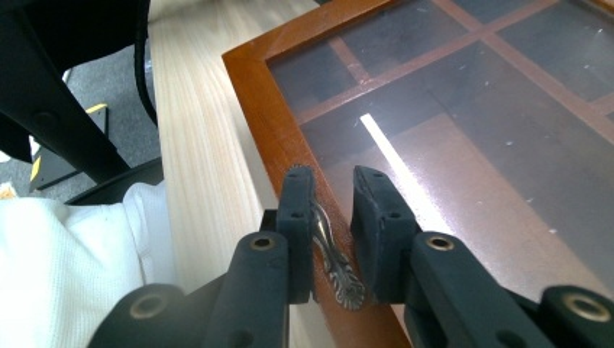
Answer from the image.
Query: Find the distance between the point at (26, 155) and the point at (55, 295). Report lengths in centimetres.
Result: approx. 138.4 centimetres
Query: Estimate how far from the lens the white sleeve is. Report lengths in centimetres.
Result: approx. 26.7 centimetres
